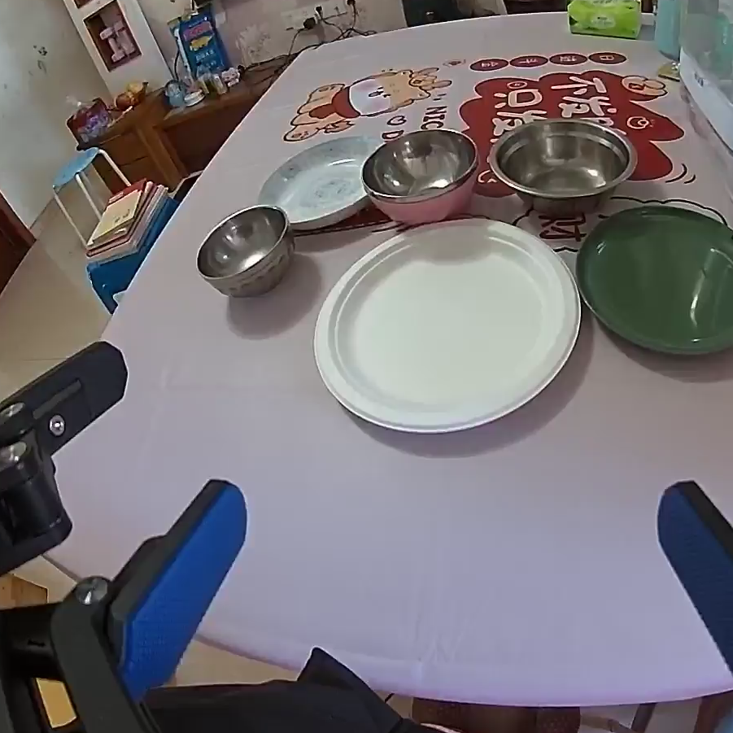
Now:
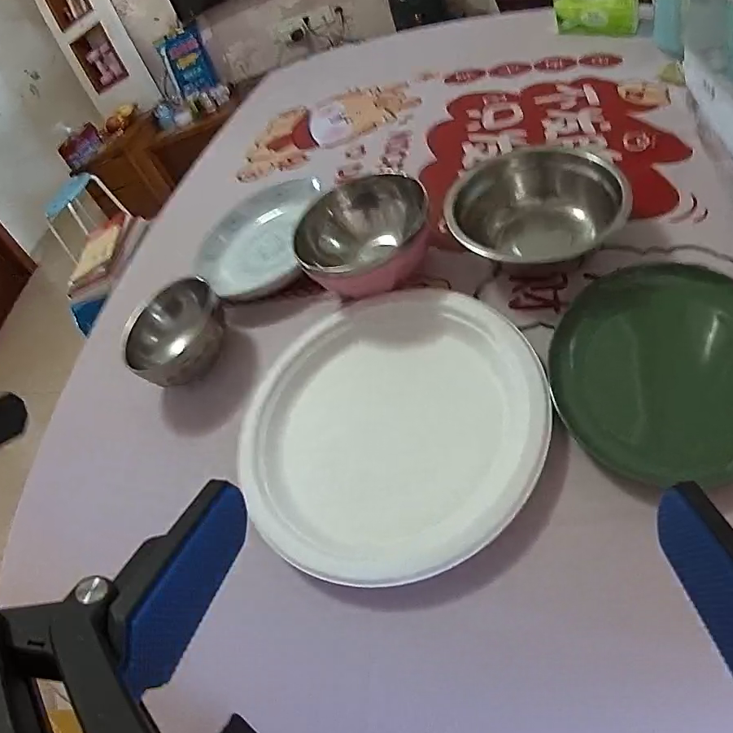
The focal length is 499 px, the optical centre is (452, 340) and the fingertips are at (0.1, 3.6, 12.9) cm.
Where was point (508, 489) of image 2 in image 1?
[548, 359]
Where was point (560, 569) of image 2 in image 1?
[591, 418]
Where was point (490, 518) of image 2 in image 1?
[534, 380]
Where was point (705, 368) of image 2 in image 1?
[696, 280]
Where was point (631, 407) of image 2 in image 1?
[642, 303]
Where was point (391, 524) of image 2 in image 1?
[453, 384]
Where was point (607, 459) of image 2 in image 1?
[624, 338]
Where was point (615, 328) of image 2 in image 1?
[627, 248]
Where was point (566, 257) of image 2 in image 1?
[590, 194]
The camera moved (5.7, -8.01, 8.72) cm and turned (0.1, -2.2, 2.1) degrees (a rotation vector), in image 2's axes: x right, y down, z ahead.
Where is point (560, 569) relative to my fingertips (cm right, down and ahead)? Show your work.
Same point in image 1: (591, 418)
Lens distortion: too large to triangulate
Depth ≈ 26.5 cm
Right of the camera ≈ 6.3 cm
Down from the camera ≈ 13.4 cm
Offset = (right, down, depth) - fingertips = (6.3, 13.4, 26.5) - (0.1, 3.6, 12.9) = (6.2, 9.8, 13.6) cm
Between the fingers? no
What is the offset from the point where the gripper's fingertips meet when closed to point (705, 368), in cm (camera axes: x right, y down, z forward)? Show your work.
Same point in image 1: (696, 280)
Lens distortion: too large to triangulate
Depth ≈ 30.9 cm
Right of the camera ≈ 17.3 cm
Down from the camera ≈ 1.9 cm
Offset = (right, down, depth) - fingertips = (17.3, 1.9, 30.9) - (0.1, 3.6, 12.9) = (17.2, -1.7, 18.0) cm
Between the fingers? no
